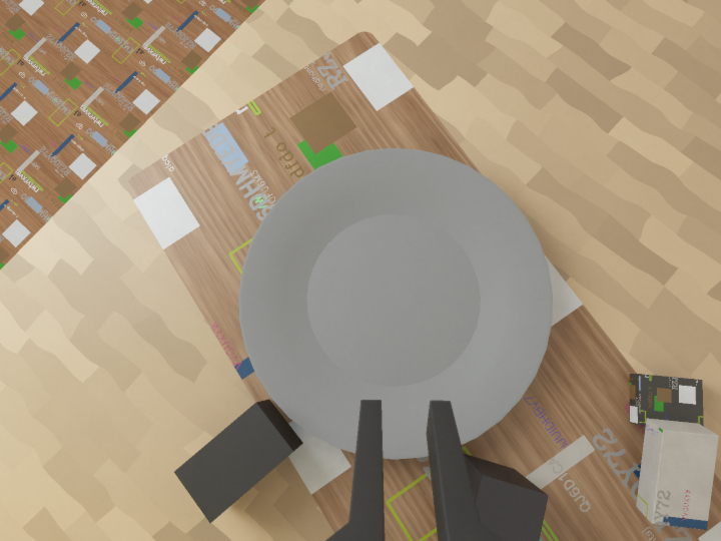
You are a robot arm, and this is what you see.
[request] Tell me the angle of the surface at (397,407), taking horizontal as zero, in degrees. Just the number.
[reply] 17
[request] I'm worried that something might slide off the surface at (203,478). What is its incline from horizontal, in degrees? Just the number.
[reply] 0
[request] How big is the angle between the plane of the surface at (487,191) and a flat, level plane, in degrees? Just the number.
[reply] 22
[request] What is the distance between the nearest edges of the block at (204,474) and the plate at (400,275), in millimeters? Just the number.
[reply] 7
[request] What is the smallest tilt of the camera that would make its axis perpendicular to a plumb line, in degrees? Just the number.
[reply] 79
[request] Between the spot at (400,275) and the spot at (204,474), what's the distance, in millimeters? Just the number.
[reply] 229
